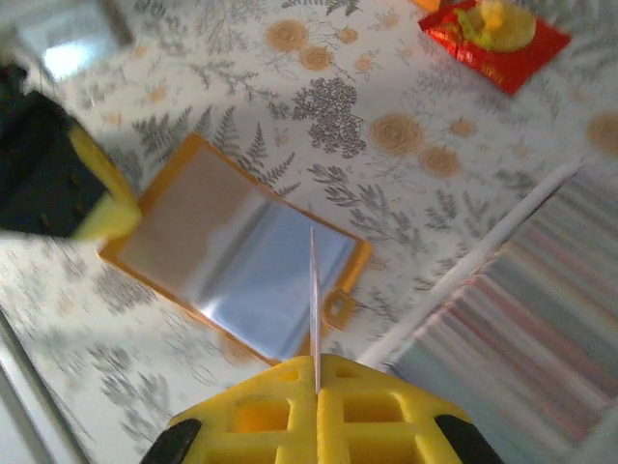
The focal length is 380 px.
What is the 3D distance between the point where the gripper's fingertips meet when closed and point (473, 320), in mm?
131

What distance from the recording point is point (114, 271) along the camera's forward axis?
0.275m

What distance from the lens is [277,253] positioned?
26.3 cm

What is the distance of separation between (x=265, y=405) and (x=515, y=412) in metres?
0.159

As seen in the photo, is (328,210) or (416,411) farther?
(328,210)

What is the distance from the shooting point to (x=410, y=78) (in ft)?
1.066

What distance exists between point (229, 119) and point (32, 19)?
0.563 feet

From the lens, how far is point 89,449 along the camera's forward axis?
0.763 feet

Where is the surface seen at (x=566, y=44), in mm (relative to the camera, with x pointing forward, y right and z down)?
(313, 214, -157)

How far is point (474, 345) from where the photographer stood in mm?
190

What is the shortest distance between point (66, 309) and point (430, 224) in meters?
0.269

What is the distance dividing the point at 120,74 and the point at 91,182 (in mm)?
205

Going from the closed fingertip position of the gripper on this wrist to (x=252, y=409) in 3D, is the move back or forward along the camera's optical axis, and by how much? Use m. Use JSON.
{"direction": "back", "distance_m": 0.022}

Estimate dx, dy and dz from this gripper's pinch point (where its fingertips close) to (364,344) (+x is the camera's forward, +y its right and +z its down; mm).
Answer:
(154, 33, 38)

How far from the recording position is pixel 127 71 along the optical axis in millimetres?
347

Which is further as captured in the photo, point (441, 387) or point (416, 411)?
point (441, 387)

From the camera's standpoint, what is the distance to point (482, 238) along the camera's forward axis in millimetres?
269

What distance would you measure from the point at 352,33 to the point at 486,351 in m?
0.296

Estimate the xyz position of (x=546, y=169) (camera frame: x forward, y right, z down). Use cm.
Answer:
(28.6, 17.9, -4.7)

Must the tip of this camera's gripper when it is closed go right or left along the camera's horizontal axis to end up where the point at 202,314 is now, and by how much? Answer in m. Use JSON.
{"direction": "left", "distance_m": 0.075}

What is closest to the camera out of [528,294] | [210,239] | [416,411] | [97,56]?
[416,411]

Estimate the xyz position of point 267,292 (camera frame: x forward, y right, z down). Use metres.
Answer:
(0.254, -0.029, 0.041)

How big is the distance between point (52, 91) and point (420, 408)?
0.411m

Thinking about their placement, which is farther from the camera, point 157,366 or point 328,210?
point 328,210

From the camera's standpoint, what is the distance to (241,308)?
25.1 centimetres

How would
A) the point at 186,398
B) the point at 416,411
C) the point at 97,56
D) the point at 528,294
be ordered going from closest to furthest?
1. the point at 416,411
2. the point at 97,56
3. the point at 528,294
4. the point at 186,398

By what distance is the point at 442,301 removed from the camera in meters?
0.210
